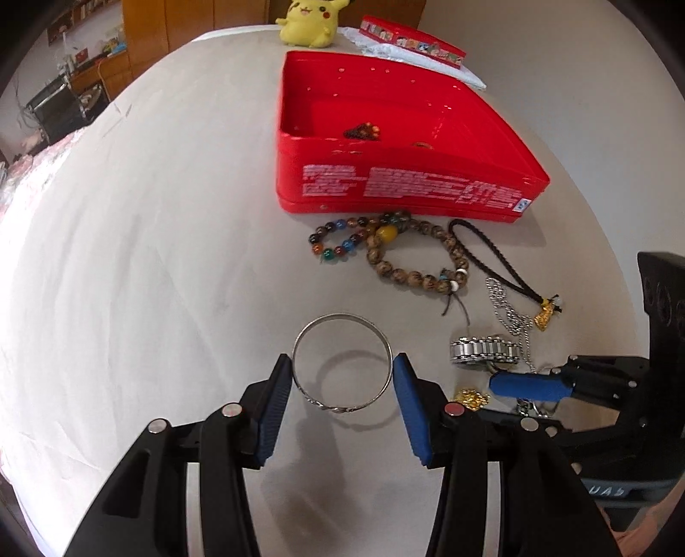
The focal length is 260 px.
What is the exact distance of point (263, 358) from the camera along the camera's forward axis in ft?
0.47

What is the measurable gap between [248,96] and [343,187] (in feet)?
0.79

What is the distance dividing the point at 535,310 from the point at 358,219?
179mm

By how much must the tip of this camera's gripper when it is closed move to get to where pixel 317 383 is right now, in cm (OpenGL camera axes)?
(-1.4, -1.8, -1.3)

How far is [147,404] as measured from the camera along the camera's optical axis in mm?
118

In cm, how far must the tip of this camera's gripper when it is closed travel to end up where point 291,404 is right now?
4.1

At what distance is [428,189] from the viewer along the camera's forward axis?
181 millimetres

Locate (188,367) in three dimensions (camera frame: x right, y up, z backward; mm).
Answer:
(-92, -45, -133)

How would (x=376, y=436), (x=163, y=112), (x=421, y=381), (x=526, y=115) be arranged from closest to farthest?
(x=421, y=381) → (x=376, y=436) → (x=163, y=112) → (x=526, y=115)

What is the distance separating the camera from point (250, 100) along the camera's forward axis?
0.26 m

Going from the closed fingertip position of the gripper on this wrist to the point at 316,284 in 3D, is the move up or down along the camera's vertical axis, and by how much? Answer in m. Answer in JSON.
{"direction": "up", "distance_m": 0.039}

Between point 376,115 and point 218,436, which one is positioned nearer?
point 218,436

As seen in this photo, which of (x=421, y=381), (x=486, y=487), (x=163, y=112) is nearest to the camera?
(x=486, y=487)

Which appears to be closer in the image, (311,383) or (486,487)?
(486,487)

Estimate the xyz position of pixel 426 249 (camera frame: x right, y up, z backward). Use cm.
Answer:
(6.6, 3.3, -19.7)

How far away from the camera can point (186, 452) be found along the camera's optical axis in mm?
61

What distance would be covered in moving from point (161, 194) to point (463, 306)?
0.875 ft

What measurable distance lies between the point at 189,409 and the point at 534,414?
246 mm

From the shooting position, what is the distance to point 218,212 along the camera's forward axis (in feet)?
0.59

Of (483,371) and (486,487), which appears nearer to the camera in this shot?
(486,487)

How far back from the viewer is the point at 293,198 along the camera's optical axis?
17.5cm

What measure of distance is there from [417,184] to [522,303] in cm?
13.8

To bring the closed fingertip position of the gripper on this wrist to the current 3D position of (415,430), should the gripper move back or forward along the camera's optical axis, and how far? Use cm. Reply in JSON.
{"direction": "back", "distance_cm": 5.1}

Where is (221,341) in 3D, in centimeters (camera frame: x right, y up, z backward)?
(-7.3, -3.0, -14.4)

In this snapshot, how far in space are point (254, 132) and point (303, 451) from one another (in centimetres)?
28.1

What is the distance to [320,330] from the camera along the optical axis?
0.515 feet

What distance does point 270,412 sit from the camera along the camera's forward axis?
0.278ft
